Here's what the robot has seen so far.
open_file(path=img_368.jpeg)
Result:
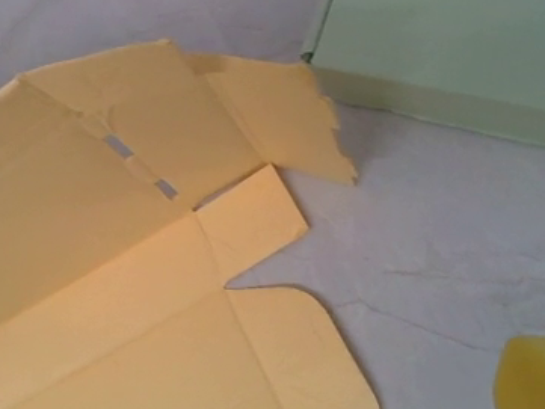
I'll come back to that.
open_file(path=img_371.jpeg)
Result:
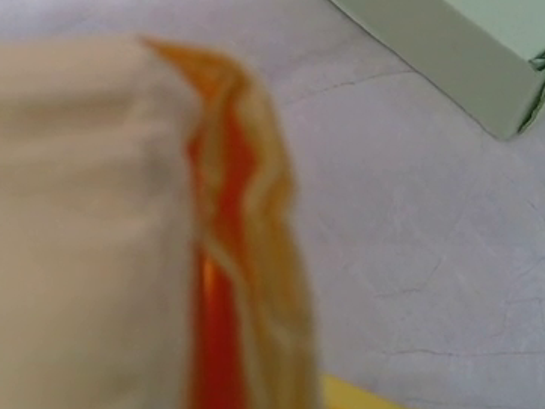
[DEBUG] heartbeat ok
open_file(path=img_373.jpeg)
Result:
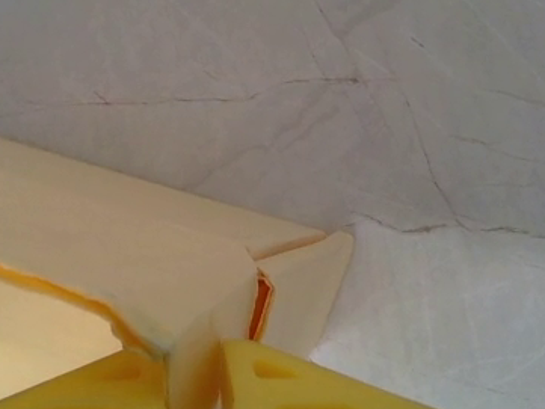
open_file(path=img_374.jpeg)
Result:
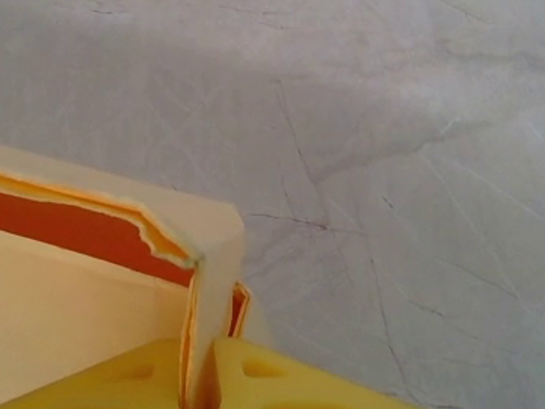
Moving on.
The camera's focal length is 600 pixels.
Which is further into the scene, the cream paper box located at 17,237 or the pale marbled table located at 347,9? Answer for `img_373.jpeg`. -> That's the pale marbled table.
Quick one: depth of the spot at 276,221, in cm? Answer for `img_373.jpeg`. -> I'd estimate 20.6 cm.
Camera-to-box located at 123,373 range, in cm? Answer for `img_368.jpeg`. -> I'd say 28.4 cm.
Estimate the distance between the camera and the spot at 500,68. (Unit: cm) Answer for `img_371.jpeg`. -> Its depth is about 16.5 cm.
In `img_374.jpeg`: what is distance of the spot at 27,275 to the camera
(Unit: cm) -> It's about 9.6 cm away.
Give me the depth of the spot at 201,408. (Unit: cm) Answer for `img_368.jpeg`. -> Around 26.9 cm.
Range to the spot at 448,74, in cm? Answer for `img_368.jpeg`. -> About 21.8 cm.
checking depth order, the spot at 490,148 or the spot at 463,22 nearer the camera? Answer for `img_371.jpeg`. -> The spot at 463,22, by the look of it.
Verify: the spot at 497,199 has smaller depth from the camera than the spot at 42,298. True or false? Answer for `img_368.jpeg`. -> True.
